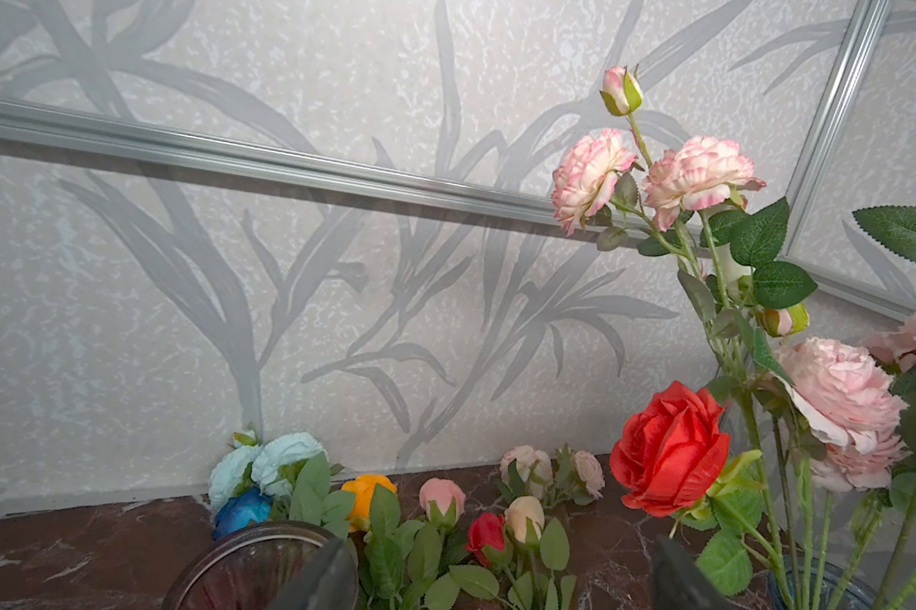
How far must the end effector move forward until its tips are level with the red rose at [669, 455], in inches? 5.3 in
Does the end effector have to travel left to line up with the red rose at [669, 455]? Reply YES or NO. NO
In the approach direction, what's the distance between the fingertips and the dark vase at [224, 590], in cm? 11.5 cm
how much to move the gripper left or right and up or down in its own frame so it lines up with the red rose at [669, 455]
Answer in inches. right by 3.9 in; down by 4.0 in
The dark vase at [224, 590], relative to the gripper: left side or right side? left
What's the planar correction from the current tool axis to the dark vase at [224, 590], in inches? left by 6.4 in; down by 7.1 in
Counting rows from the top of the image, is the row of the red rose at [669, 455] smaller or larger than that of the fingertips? smaller
